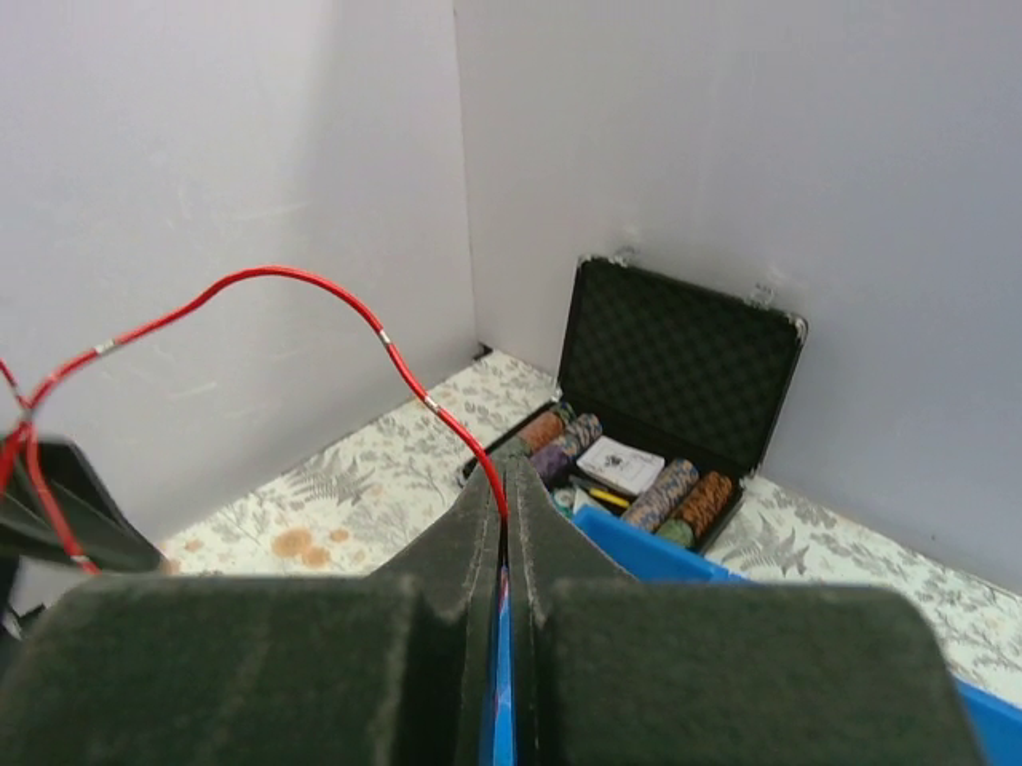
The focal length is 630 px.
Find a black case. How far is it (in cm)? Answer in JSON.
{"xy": [682, 367], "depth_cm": 79.1}
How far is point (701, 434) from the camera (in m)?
0.79
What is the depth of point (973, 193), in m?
0.55
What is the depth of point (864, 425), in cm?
71.1
